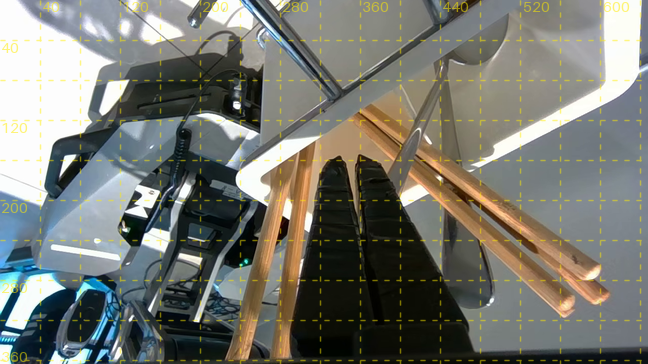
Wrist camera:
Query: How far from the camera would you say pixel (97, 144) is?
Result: approx. 54.9 cm
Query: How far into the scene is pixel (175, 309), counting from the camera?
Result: approx. 71.9 cm
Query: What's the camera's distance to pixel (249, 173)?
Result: approx. 14.8 cm
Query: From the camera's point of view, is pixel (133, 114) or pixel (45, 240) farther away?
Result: pixel (45, 240)
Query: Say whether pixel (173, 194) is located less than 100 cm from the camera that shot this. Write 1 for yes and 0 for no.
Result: 1
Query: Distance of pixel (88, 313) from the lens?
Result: approx. 33.1 cm
